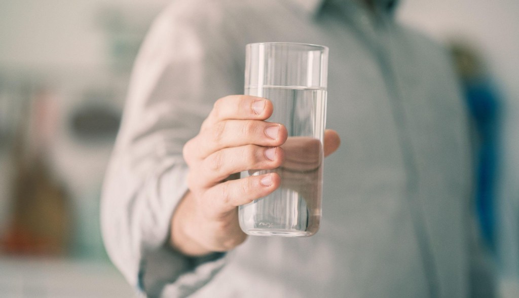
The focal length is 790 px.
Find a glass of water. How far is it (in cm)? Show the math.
Pixel: (302, 142)
Endpoints: (288, 235), (292, 44)
Apparent size = √((292 − 288)² + (235 − 44)²) = 191 px
Physical size ≈ 14.6 cm
Depth = focal length × physical size / apparent size = 790 × 14.6 / 191 = 60.4 cm
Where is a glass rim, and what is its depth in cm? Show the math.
Pixel: (289, 43)
Endpoints: (247, 43), (327, 46)
Apparent size = √((327 − 247)² + (46 − 43)²) = 80 px
Physical size ≈ 6.2 cm
Depth = focal length × physical size / apparent size = 790 × 6.2 / 80 = 61.2 cm
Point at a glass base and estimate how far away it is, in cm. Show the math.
Pixel: (279, 233)
Endpoints: (245, 232), (314, 233)
Apparent size = √((314 − 245)² + (233 − 232)²) = 69 px
Physical size ≈ 5.3 cm
Depth = focal length × physical size / apparent size = 790 × 5.3 / 69 = 60.7 cm
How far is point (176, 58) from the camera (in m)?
0.861
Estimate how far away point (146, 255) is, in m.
0.748
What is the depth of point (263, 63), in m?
0.605
